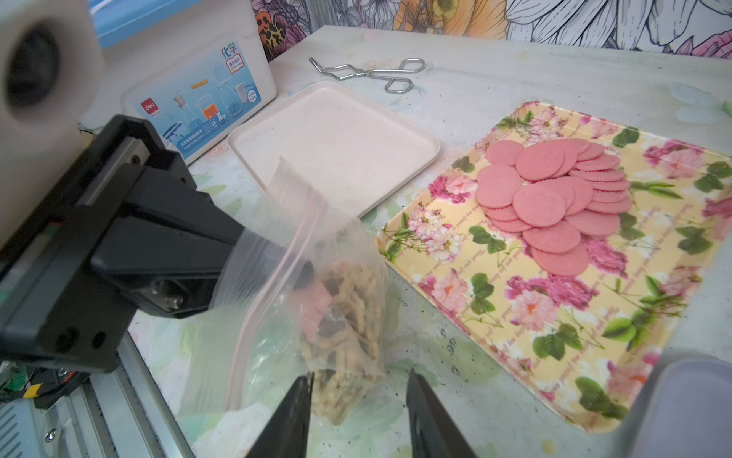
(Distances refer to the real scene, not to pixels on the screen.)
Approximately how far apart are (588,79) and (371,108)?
1.038ft

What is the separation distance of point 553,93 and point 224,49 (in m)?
0.496

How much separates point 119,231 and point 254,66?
0.458 meters

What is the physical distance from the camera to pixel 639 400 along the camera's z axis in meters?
0.170

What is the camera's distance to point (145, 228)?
3.95 inches

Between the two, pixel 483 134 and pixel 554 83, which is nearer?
pixel 483 134

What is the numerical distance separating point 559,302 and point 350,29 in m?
0.724

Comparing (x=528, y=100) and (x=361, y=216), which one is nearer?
(x=361, y=216)

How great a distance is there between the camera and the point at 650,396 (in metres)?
0.170

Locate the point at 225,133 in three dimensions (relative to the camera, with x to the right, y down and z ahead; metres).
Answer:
(-0.236, -0.175, 0.452)

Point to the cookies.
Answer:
(348, 317)

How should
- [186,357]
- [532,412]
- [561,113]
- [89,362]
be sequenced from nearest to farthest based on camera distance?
1. [89,362]
2. [532,412]
3. [186,357]
4. [561,113]

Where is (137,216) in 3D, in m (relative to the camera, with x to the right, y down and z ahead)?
(-0.092, -0.009, 0.106)

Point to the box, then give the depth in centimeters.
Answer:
(198, 99), 39.7 centimeters

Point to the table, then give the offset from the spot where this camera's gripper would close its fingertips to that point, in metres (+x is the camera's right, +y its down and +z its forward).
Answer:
(495, 71), offset (0.226, -0.310, 0.331)

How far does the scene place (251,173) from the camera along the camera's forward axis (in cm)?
37.7

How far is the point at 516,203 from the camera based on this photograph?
0.247 metres

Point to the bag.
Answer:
[273,221]

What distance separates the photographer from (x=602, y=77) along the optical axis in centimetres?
36.8

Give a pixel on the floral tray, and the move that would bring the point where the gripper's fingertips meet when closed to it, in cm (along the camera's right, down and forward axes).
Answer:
(594, 317), offset (18.5, 0.6, 10.7)

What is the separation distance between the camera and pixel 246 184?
0.377m

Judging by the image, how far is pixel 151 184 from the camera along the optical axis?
4.26 inches
